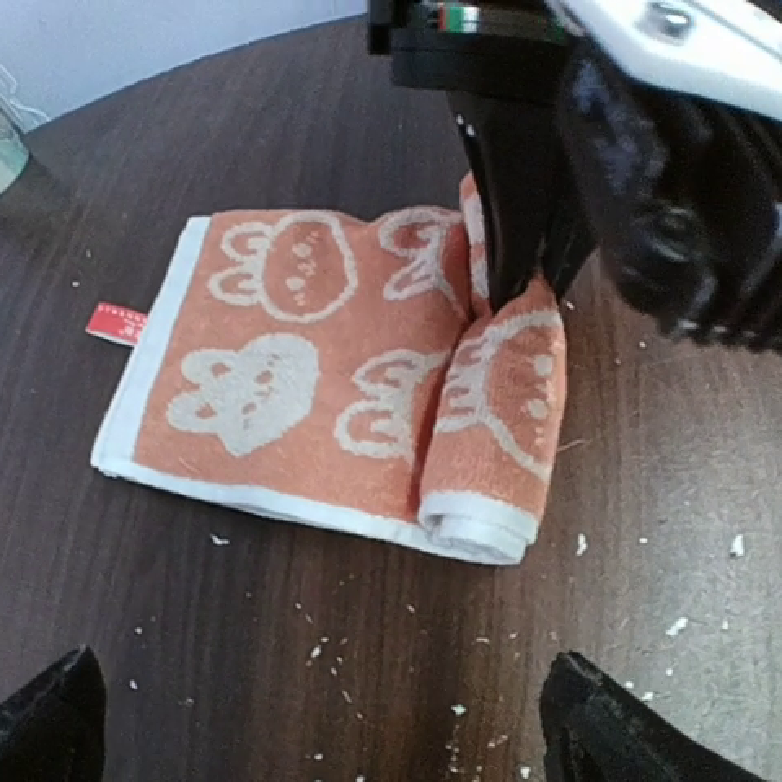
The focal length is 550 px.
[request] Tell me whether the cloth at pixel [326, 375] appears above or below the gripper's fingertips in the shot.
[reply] above
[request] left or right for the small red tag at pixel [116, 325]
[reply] left
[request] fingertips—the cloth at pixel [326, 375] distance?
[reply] around 12.3 centimeters
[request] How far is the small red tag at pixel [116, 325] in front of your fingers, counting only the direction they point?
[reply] around 19.9 centimeters
